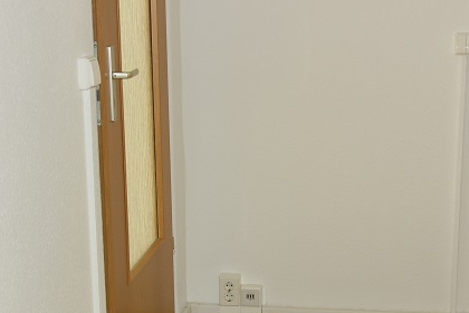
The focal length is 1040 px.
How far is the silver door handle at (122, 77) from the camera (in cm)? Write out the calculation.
Edge pixels: (110, 46), (113, 121)
True span ~ 21.9 cm
Span in pixels = sqrt((113 - 110)**2 + (121 - 46)**2) = 75 px
Distance = focal length * true span / span in pixels = 1040 * 21.9 / 75 = 303.7 cm
